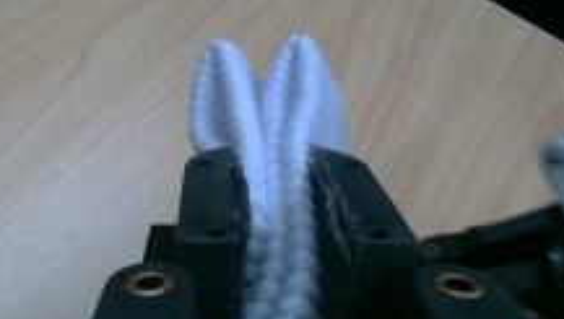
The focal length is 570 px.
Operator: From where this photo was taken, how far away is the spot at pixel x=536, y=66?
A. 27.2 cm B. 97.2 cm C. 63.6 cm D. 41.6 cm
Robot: D.
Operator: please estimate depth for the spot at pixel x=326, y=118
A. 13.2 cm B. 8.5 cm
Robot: A.
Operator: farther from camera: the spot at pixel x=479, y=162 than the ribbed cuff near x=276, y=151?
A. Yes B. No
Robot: A.
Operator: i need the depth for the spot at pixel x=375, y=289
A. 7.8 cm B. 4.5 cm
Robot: A.
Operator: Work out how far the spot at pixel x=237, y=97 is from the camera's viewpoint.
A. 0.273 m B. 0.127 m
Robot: B.
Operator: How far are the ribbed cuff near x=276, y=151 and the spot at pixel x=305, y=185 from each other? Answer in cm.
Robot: 1.3 cm.
